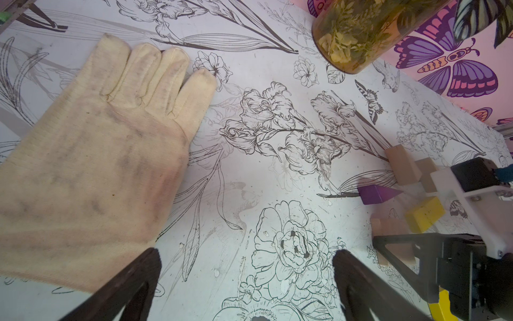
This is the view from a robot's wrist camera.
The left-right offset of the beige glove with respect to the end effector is 14cm left.
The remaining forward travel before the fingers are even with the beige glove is 9cm.
